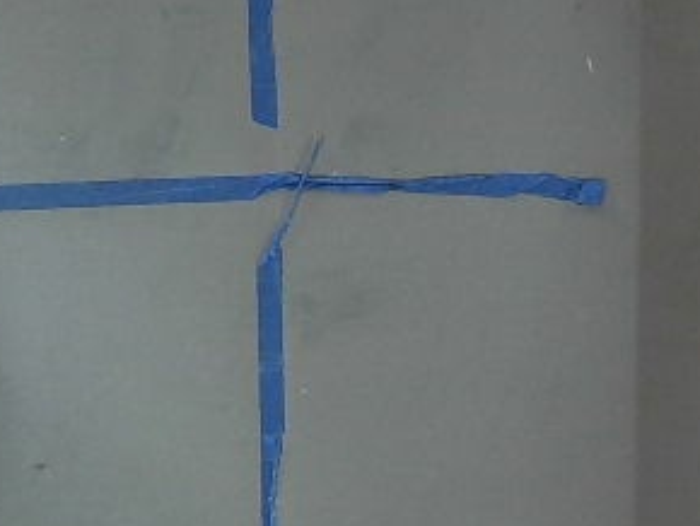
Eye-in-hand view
dist point 165,353 to point 665,483 (meters)?
0.214
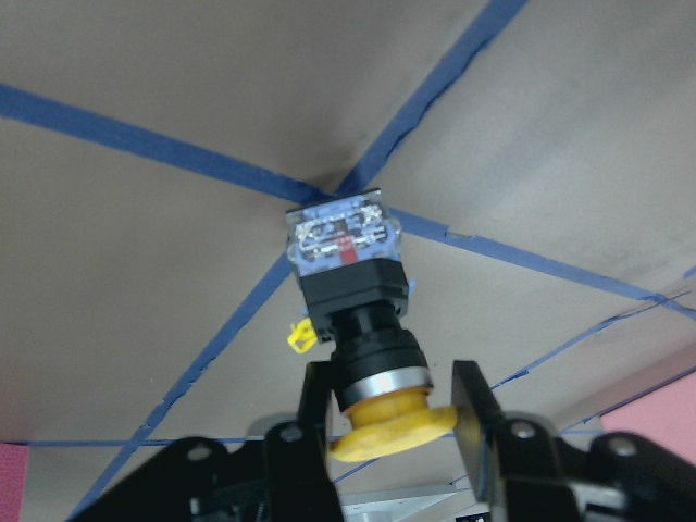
dist point 231,120 to point 480,383 (meters)?
0.103
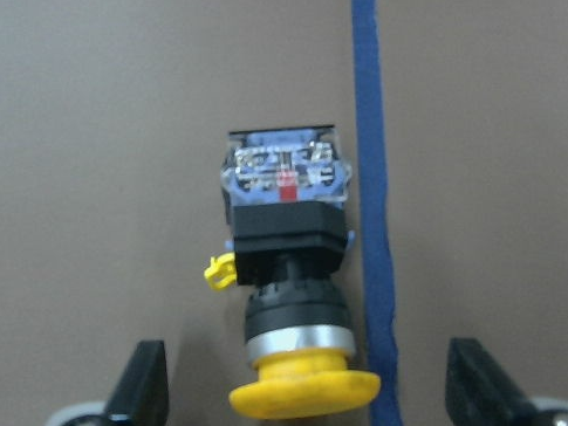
dist point 327,170 to point 430,246 (meters)?
0.048
